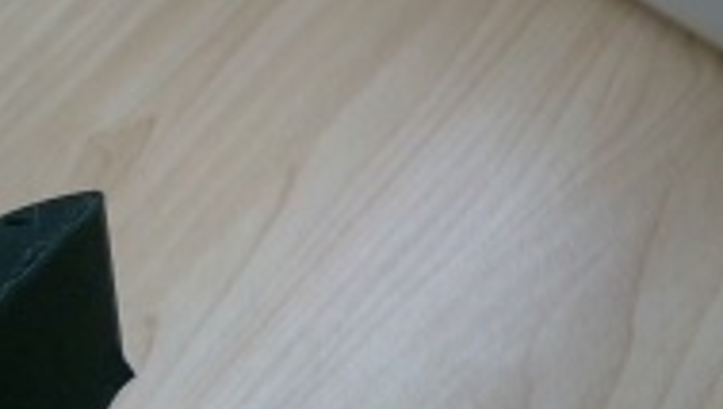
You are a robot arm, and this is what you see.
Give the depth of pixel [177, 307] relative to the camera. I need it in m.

0.259

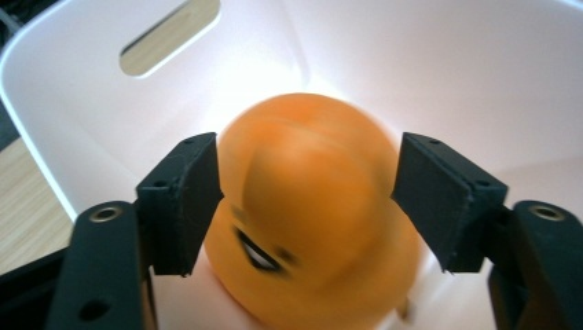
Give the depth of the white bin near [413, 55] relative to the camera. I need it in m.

0.191

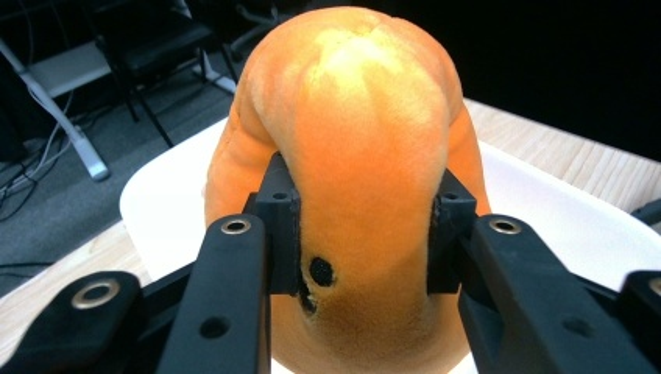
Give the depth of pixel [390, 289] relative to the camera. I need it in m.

0.086

